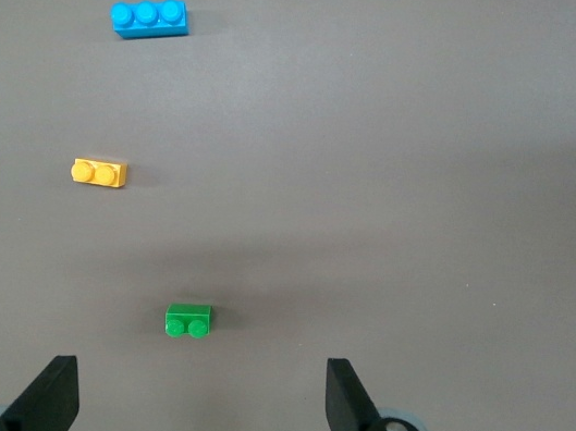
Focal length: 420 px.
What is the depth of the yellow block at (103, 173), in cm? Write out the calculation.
Physical size ~ 7.1 cm
Endpoints: (71, 169), (125, 176)
Size in pixels = sqrt((125 - 71)**2 + (176 - 169)**2) = 54 px
Depth = focal length * physical size / size in pixels = 420 * 7.1 / 54 = 55.2 cm
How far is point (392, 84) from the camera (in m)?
0.590
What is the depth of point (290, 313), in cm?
64.1
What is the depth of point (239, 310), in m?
0.640
